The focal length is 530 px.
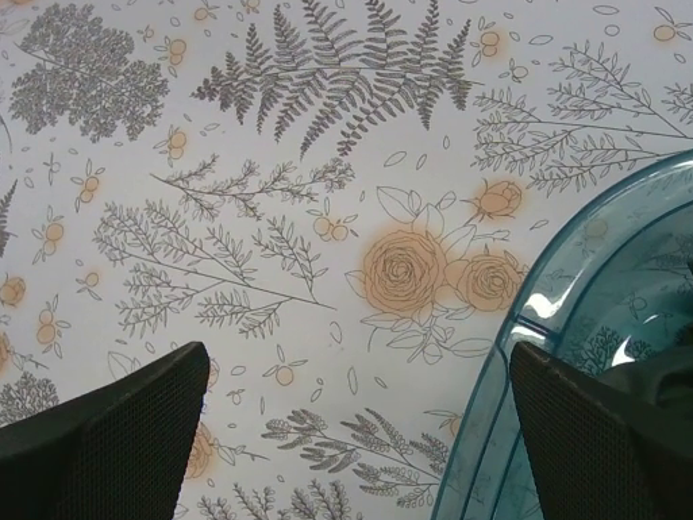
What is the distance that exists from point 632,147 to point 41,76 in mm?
352

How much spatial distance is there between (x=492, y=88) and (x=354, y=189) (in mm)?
83

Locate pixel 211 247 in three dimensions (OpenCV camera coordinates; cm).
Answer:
(-7.2, -0.6, 28.7)

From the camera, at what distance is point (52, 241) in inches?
12.59

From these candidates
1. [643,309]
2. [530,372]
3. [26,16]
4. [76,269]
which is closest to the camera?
[530,372]

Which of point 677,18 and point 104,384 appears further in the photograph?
point 104,384

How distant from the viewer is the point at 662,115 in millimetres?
234

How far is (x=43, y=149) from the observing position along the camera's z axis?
33.7 centimetres

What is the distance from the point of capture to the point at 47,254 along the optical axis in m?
0.319

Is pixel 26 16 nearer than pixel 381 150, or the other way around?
pixel 381 150

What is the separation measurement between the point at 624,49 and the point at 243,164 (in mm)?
196

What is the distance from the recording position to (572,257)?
0.157 m

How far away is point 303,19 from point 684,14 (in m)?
0.189

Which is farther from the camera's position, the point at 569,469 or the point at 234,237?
the point at 234,237

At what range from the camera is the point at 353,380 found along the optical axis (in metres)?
0.249

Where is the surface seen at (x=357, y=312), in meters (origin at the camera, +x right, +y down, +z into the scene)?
(0.005, 0.026, 0.256)

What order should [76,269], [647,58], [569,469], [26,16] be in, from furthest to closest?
[26,16], [76,269], [647,58], [569,469]

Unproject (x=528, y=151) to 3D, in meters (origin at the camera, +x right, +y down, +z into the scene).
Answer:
(0.086, -0.050, 0.248)

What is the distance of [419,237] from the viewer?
0.255 metres

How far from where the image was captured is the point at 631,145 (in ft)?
0.772

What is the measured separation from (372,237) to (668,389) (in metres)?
0.141

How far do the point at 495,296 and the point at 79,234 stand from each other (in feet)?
0.783

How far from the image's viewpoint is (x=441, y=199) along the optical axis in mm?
256
